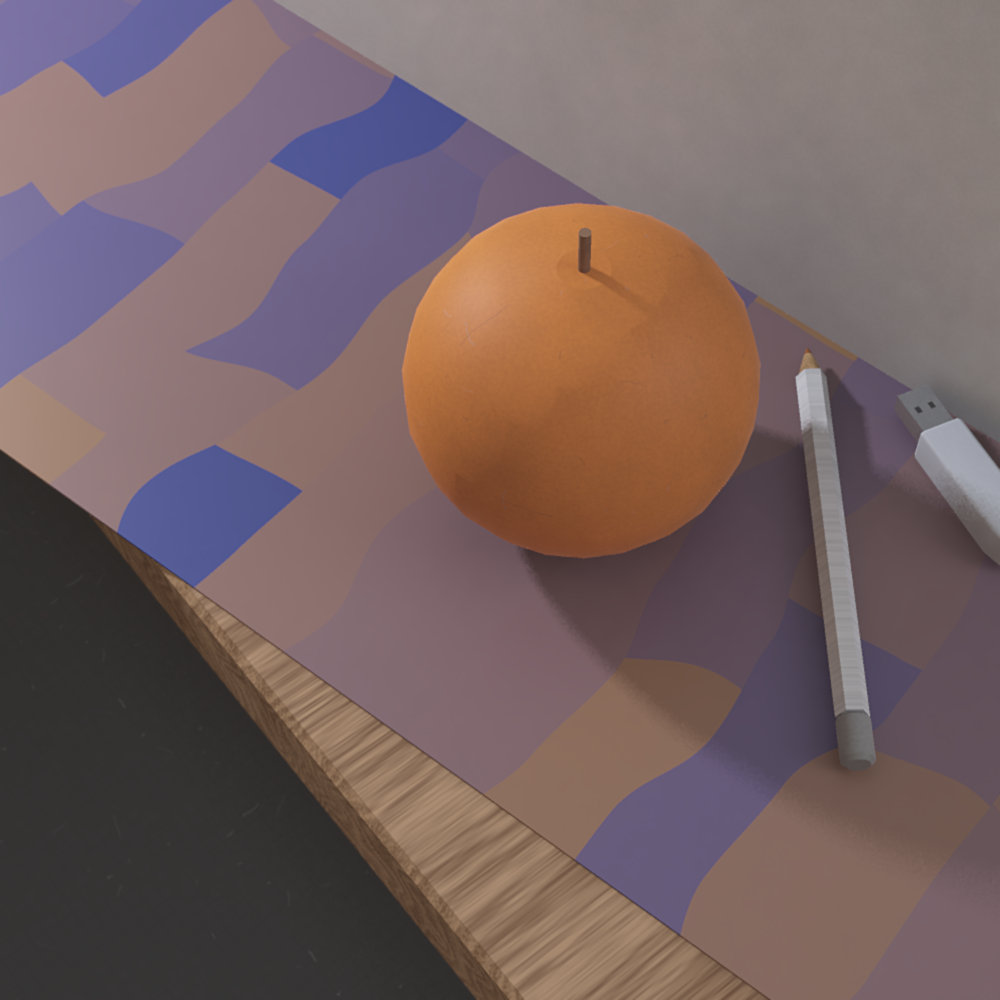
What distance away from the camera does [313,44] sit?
48.8 centimetres

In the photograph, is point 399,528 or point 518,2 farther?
point 518,2

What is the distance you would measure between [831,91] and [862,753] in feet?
0.455

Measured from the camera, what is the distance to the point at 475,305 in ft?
1.131

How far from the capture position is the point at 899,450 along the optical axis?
40.2 cm

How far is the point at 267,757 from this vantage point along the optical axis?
1294 mm

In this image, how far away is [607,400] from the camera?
335 millimetres

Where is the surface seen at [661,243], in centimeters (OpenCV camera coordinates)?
(3.3, -5.2, 35.1)

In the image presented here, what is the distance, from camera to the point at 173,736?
4.284 ft

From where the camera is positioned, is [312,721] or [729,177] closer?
[312,721]

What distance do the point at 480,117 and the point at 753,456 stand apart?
0.128m

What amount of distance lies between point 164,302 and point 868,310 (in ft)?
0.564

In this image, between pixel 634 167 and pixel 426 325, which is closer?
pixel 426 325

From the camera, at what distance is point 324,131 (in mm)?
467

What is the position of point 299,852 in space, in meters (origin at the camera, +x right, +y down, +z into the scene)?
(-0.144, 0.254, 1.250)

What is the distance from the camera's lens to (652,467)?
1.119ft

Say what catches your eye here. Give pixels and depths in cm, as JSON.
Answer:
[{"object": "pencil", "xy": [834, 571], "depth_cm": 37.5}]

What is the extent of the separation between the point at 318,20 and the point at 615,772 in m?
0.244
